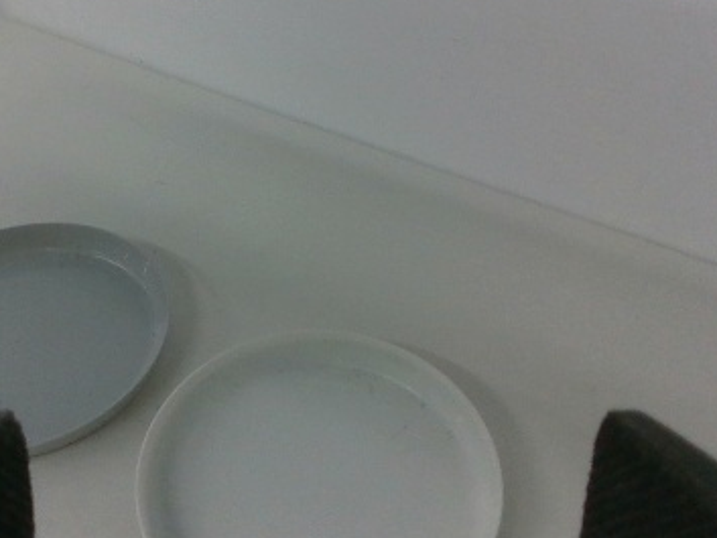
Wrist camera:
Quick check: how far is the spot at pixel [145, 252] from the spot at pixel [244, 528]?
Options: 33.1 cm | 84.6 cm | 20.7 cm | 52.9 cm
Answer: 20.7 cm
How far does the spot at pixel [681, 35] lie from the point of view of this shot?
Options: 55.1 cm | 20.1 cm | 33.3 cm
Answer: 55.1 cm
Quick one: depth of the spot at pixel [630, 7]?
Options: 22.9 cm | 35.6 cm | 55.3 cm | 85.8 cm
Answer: 55.3 cm
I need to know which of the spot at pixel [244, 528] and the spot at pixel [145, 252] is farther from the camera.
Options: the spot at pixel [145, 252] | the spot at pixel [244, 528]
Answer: the spot at pixel [145, 252]
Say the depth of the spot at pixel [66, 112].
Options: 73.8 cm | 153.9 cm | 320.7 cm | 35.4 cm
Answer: 73.8 cm
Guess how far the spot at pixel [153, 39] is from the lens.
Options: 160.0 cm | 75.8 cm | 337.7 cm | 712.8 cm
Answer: 75.8 cm
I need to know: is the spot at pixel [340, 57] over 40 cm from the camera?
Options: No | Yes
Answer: Yes
